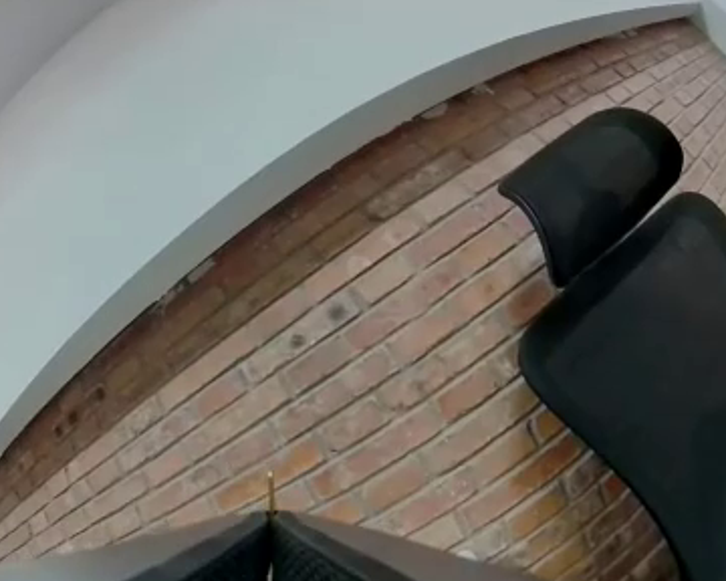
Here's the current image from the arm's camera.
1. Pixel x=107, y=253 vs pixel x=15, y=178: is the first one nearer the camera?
yes
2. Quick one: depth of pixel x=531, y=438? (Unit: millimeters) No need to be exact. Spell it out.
four hundred seventy-three millimetres
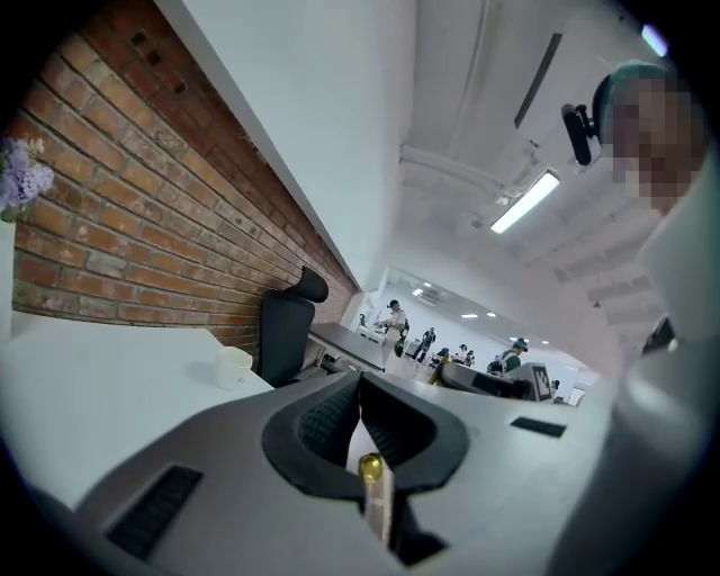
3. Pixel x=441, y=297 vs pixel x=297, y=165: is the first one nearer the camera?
no
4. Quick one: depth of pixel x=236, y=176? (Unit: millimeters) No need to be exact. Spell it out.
four hundred fifty-nine millimetres
